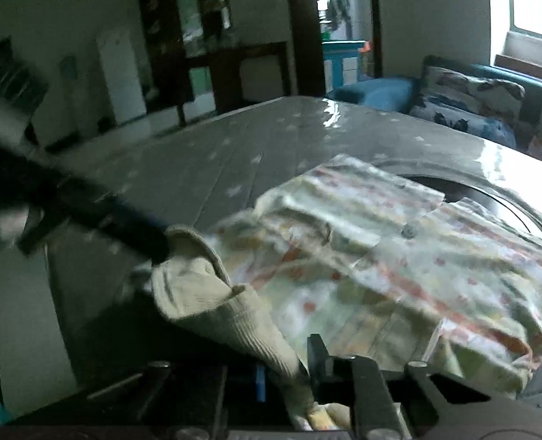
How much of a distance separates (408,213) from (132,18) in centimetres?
505.0

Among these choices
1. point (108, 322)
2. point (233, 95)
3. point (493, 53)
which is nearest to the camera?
point (108, 322)

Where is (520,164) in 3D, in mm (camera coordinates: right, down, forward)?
(411, -110, 419)

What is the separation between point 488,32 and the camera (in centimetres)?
136.5

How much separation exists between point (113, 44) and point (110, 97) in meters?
0.766

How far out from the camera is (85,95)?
3807 mm

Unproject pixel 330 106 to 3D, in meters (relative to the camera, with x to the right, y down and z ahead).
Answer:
(0.136, -0.269, 0.725)

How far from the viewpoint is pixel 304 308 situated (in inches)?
8.66

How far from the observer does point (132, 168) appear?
55.8 cm

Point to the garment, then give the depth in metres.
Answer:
(397, 245), 0.282 metres

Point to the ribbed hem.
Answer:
(218, 302)

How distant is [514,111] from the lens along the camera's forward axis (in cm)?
130.2

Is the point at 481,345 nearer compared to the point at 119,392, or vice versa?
the point at 119,392

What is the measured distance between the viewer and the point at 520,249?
25.5cm

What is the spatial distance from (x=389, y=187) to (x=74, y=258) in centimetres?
39.5

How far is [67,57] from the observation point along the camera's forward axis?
340.9 centimetres

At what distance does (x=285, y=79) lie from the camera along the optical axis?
2793 mm

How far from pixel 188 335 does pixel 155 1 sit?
4955mm

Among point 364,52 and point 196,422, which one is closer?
point 196,422
